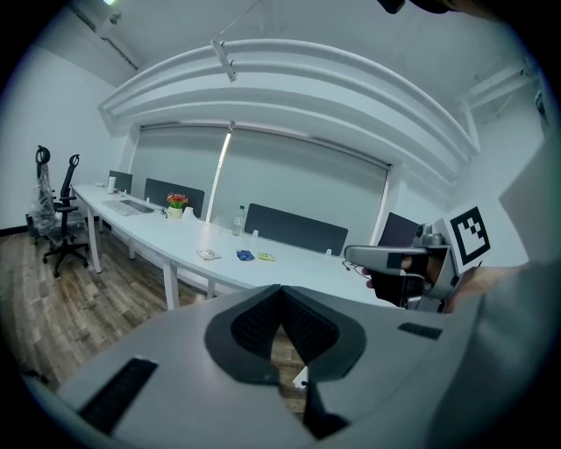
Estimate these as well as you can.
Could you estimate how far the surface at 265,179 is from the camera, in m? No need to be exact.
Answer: Looks like 1.25 m.
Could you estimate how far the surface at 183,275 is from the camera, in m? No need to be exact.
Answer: Looks like 1.19 m.
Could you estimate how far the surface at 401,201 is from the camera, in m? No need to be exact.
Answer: Looks like 0.98 m.
